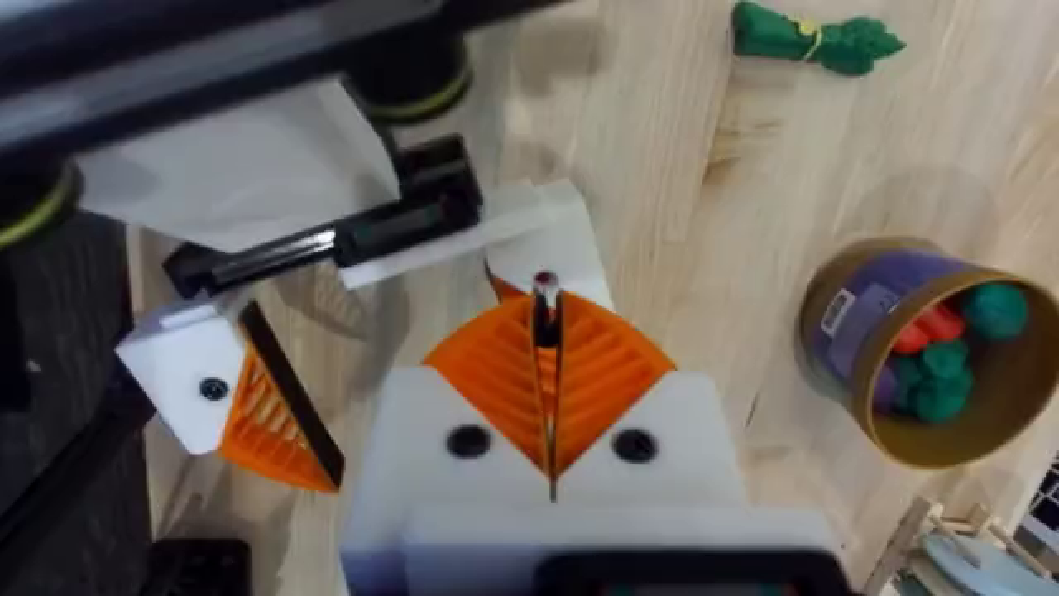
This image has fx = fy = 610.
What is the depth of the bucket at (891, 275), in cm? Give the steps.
True span: about 13.6 cm
Opposite edges: (887, 452), (961, 261)
Span in pixels = sqrt((961 - 887)^2 + (452 - 261)^2) = 205 px
Depth = focal length * true span / span in pixels = 610 * 13.6 / 205 = 40.5 cm
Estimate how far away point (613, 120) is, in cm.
38.4
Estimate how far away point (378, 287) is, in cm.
40.3
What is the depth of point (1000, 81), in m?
0.416
